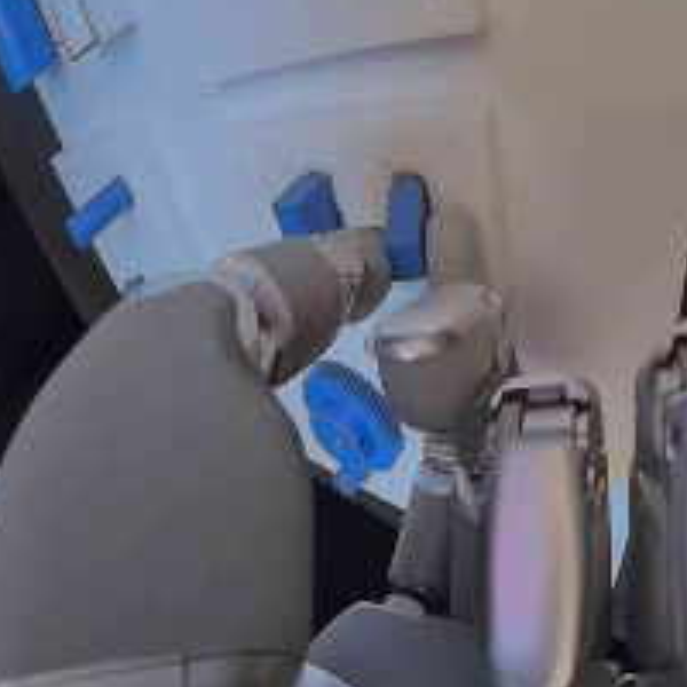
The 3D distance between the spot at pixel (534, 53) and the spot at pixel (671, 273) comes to 62 mm.
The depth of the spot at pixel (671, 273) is 110 mm.
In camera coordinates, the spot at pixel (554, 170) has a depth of 115 mm.
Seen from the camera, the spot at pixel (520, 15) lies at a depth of 97 mm.
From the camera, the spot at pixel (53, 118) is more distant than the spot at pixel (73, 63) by 62 mm.
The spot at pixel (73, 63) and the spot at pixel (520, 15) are 242 mm apart.
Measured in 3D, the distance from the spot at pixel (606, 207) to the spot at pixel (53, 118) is 343 mm.
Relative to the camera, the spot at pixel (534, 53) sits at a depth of 100 mm.
